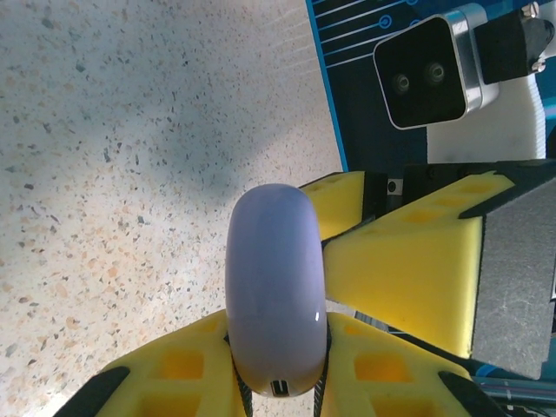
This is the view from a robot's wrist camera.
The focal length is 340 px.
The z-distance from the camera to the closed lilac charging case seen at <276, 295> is 6.2 centimetres.
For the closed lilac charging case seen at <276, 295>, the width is 1.9 centimetres.
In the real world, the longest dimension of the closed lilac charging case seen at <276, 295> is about 4.3 centimetres.
